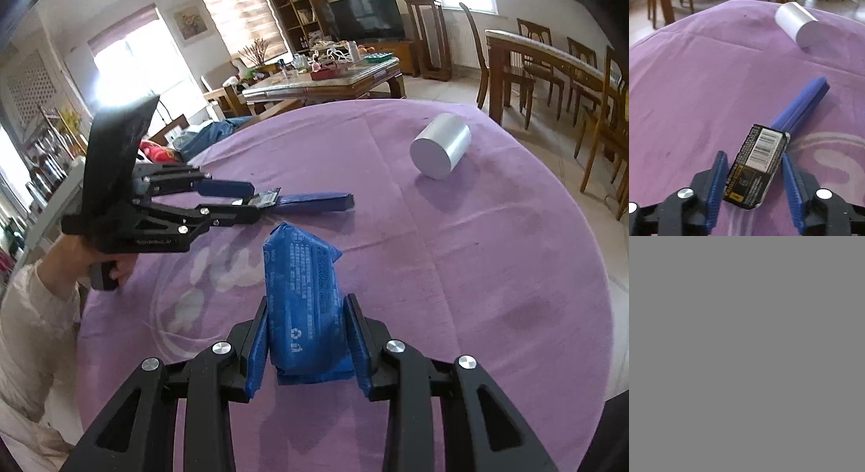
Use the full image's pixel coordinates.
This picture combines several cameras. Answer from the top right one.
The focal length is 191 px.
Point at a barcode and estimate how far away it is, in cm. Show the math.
Location: (764, 149)
Edge pixels: (754, 145), (774, 153)
Span in the image = √((774 − 754)² + (153 − 145)²) = 22 px
Physical span ≈ 1.5 cm
Depth = focal length × physical span ÷ span in the image = 191 × 1.5 ÷ 22 = 13.0 cm
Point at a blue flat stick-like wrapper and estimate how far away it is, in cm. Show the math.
Location: (801, 106)
Edge pixels: (793, 99), (810, 114)
Span in the image = √((810 − 793)² + (114 − 99)²) = 23 px
Physical span ≈ 1.9 cm
Depth = focal length × physical span ÷ span in the image = 191 × 1.9 ÷ 23 = 15.8 cm
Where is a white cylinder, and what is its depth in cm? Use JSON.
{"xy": [797, 28], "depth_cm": 20.9}
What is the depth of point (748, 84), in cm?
18.7
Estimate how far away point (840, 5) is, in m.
2.205
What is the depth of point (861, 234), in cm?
6.0
